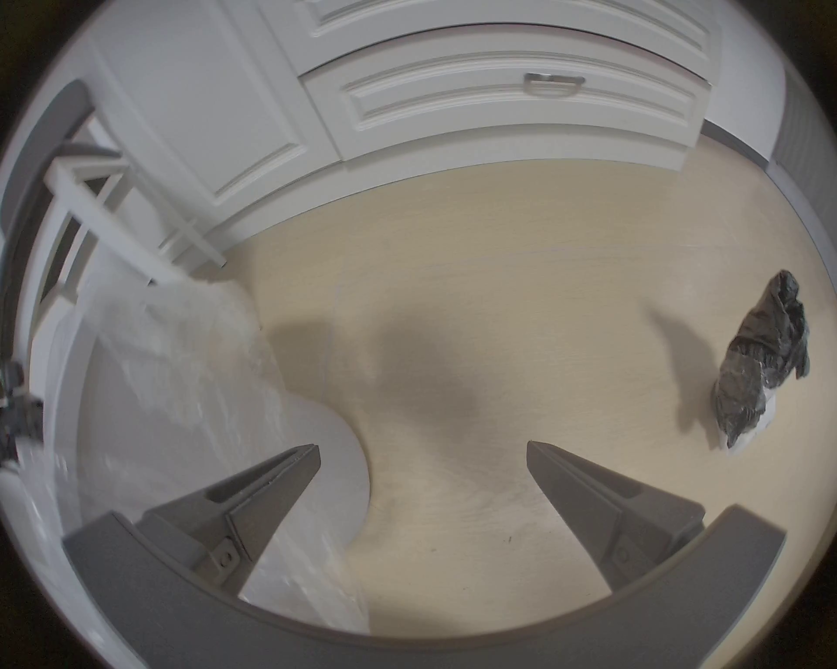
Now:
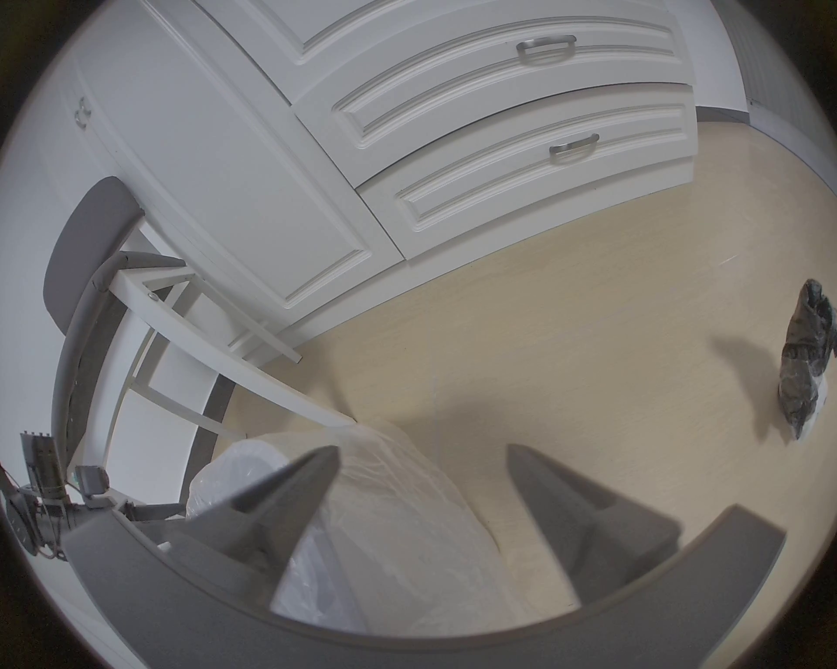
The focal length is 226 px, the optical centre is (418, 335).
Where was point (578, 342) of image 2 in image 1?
[497, 269]
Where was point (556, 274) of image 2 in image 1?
[497, 202]
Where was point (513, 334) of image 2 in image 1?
[432, 250]
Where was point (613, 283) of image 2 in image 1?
[555, 223]
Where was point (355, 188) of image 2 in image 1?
[299, 76]
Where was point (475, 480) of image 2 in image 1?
[356, 393]
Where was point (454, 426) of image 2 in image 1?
[347, 334]
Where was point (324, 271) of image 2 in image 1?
[255, 164]
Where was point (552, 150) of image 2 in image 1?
[528, 77]
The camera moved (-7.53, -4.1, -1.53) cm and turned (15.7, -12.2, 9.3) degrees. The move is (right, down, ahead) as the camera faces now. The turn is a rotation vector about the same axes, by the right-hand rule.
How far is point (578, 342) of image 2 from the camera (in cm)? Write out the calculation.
In image 1: (497, 269)
Lens distortion: too large to triangulate
Estimated depth: about 27.9 cm
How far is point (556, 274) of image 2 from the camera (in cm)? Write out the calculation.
In image 1: (497, 202)
Lens distortion: too large to triangulate
Estimated depth: about 36.0 cm
